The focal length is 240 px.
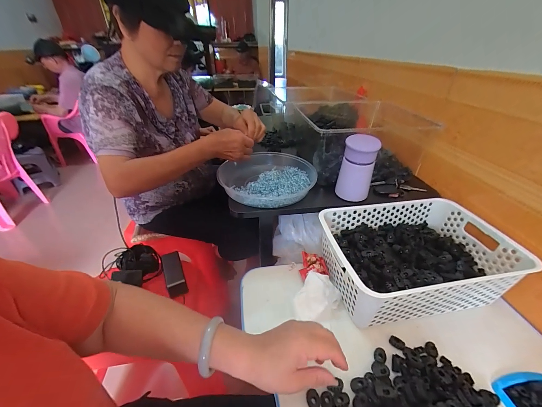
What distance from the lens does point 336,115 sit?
907 millimetres

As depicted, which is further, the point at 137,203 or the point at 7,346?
the point at 137,203

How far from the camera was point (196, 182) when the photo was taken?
2.709ft

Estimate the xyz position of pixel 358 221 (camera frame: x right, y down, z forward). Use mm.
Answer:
(188, 39, 516)

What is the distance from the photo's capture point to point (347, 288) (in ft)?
1.297

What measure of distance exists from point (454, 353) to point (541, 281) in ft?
0.669

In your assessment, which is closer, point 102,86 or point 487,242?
point 487,242

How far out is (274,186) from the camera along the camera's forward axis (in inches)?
20.94

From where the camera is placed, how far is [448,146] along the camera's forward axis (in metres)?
0.581

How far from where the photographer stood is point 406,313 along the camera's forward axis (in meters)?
0.388

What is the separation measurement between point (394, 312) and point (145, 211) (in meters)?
0.745

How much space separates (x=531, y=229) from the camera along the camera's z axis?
0.424 metres

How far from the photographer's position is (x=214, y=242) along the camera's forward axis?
0.844 meters

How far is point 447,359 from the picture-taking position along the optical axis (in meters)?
0.358

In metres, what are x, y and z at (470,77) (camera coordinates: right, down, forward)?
(0.429, -0.271, 0.513)

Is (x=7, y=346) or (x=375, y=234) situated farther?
(x=375, y=234)

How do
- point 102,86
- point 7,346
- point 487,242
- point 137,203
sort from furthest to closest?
point 137,203 > point 102,86 > point 487,242 > point 7,346

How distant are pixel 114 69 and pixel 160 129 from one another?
0.628ft

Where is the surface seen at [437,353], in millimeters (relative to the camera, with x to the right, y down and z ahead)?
(254, 229, 364)

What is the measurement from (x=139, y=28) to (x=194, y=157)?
38.0 centimetres

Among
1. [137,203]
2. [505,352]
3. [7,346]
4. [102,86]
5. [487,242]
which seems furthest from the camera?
[137,203]

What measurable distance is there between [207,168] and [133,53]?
0.409 metres

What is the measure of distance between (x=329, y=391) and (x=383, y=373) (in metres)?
0.080
